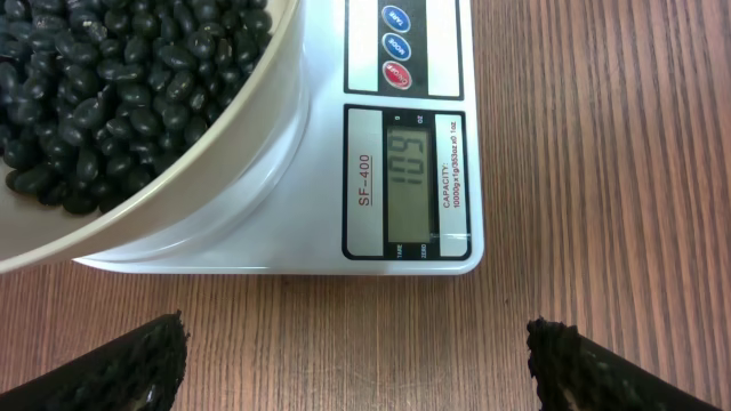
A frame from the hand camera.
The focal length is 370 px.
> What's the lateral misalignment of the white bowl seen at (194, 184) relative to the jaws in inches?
1.5 left
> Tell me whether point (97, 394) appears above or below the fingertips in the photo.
below
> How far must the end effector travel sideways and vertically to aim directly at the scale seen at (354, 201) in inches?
0.2 left, 0.2 up
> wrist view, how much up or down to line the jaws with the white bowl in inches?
1.6 up
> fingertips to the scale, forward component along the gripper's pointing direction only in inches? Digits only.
2.8
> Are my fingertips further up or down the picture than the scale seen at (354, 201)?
down
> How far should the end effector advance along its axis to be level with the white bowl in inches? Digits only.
0.2
